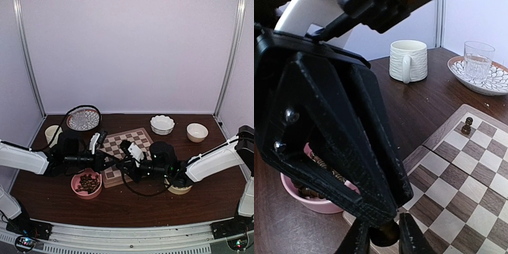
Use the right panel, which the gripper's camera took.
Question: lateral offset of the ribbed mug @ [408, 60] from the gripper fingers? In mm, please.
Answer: right: 56

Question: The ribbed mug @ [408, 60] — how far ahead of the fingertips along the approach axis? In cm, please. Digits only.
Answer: 34.1

